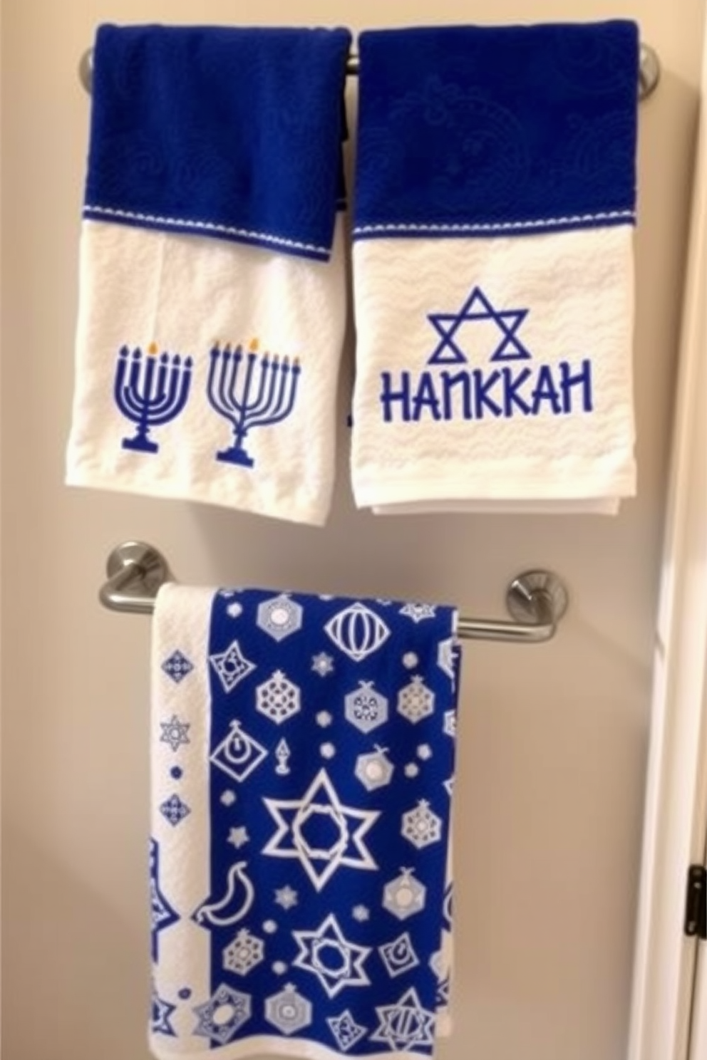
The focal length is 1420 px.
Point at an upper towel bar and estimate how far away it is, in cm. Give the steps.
Pixel: (643, 70)
Edges: (78, 65), (659, 70)
Size in the image = √((659 - 78)² + (70 - 65)²) = 581 px
Actual size ≈ 44.1 cm
Depth = focal length · actual size / size in the image = 1420 · 44.1 / 581 = 107.8 cm
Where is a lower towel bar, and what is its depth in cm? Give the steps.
Pixel: (522, 598)
Edges: (108, 575), (563, 614)
Size in the image = √((563 - 108)² + (614 - 575)²) = 457 px
Actual size ≈ 38.0 cm
Depth = focal length · actual size / size in the image = 1420 · 38.0 / 457 = 118.1 cm
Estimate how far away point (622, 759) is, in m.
1.212
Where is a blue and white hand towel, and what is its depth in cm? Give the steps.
Pixel: (211, 267)
Edges: (207, 501), (219, 30)
Size in the image = √((219 - 207)² + (501 - 30)²) = 471 px
Actual size ≈ 35.7 cm
Depth = focal length · actual size / size in the image = 1420 · 35.7 / 471 = 107.6 cm
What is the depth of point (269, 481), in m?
1.091
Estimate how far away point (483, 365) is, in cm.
105.1
